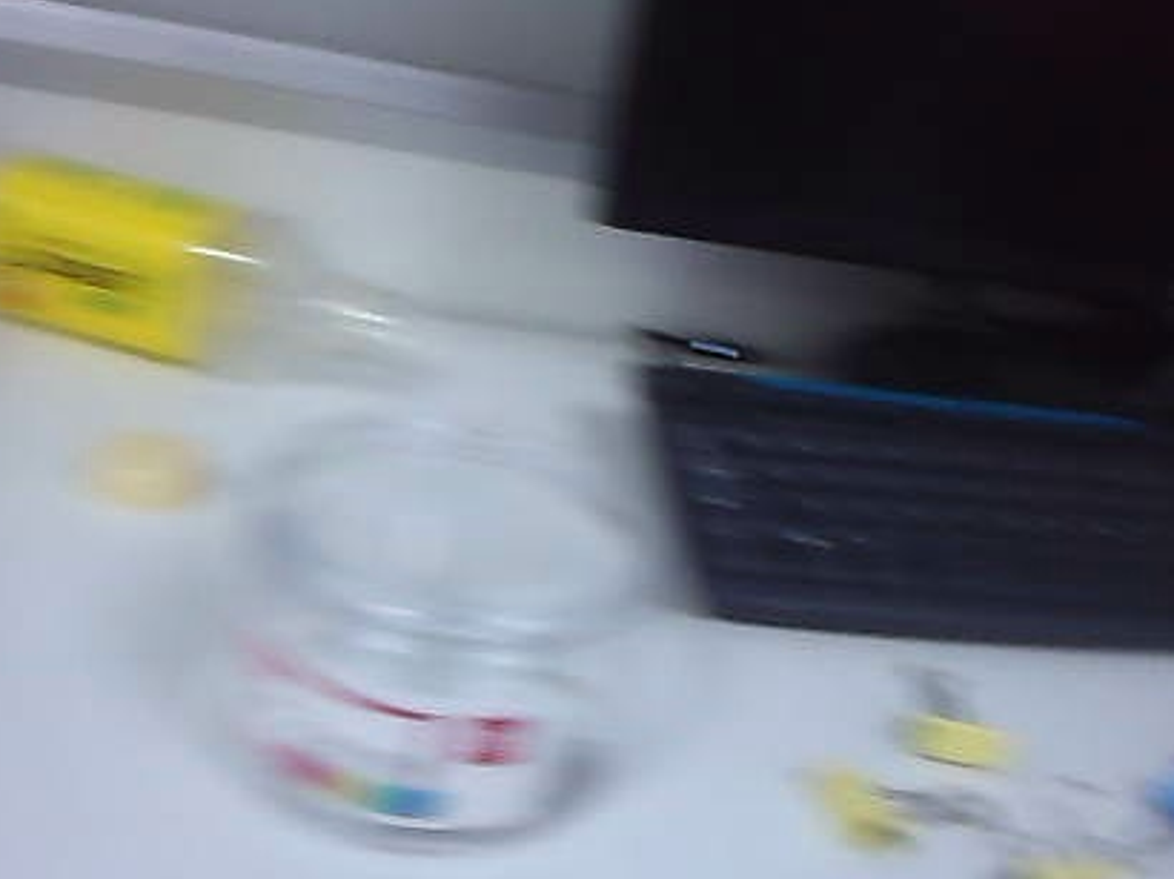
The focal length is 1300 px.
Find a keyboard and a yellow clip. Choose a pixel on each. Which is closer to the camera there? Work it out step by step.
Keyboard: pixel (843, 508), depth ~ 45.4 cm
Yellow clip: pixel (949, 742), depth ~ 37.5 cm
Depths: 37.5 < 45.4
Closer to the camera: yellow clip
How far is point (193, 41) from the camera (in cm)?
53.7
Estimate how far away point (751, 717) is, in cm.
37.5
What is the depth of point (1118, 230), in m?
0.542
